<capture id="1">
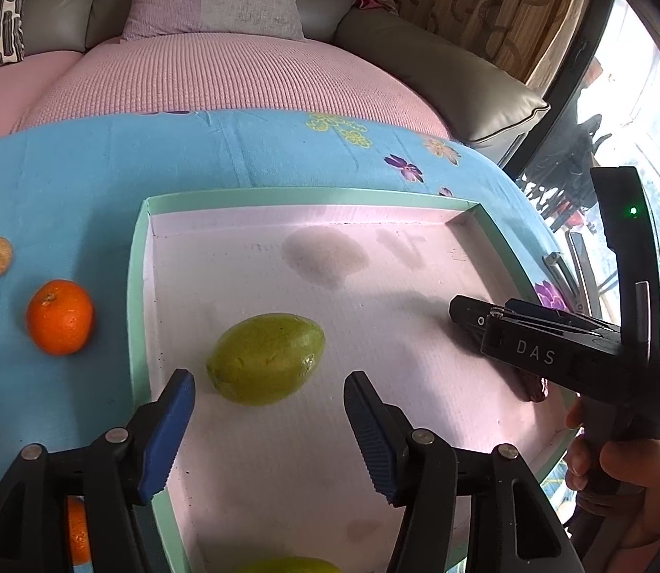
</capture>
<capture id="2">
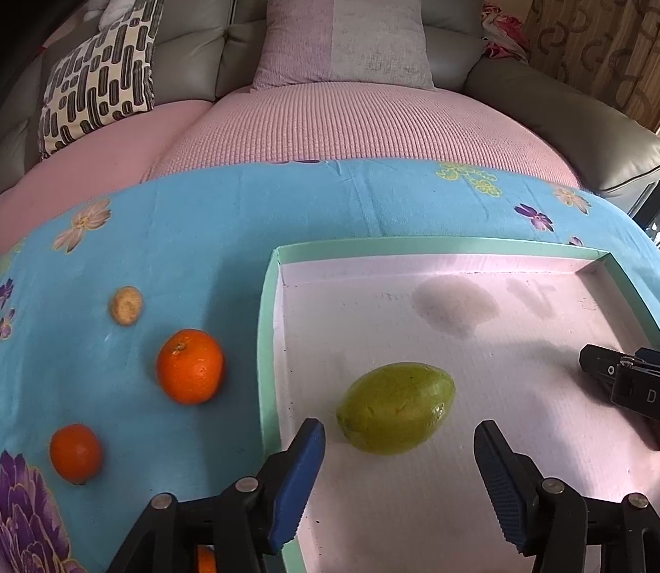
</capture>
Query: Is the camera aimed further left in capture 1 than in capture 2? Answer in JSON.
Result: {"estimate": "no"}
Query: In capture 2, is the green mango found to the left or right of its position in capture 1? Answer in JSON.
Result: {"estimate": "right"}
